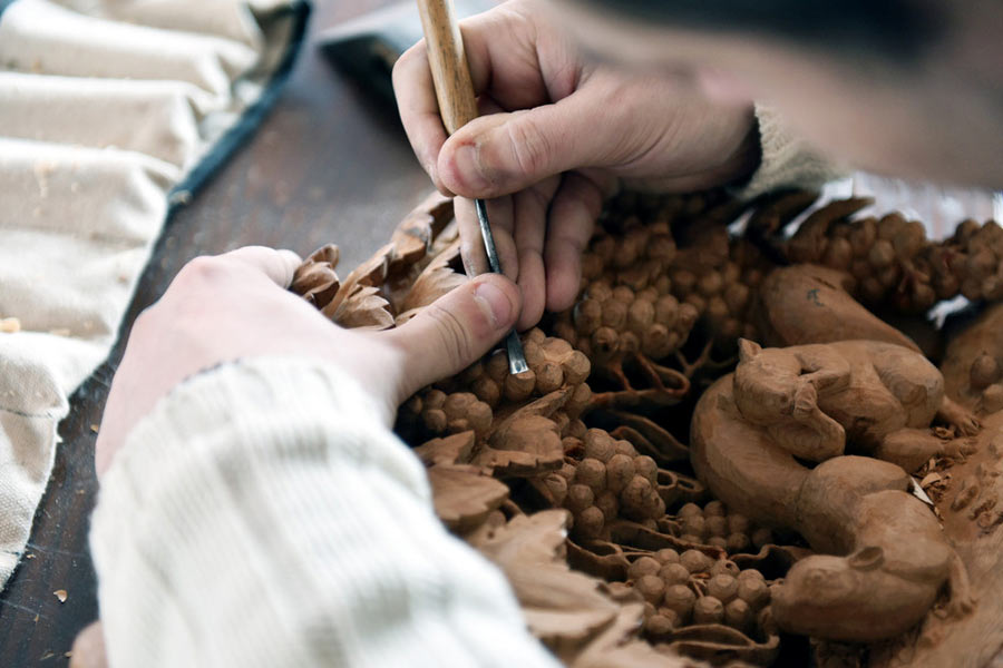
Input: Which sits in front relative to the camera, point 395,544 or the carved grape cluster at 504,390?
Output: Point 395,544
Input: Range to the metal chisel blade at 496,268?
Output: 52.9 cm
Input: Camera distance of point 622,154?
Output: 56.3 cm
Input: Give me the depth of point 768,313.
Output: 55.4 cm
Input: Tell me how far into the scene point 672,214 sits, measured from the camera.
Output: 58.0 cm
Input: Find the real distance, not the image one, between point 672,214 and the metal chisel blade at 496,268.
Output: 9.3 cm
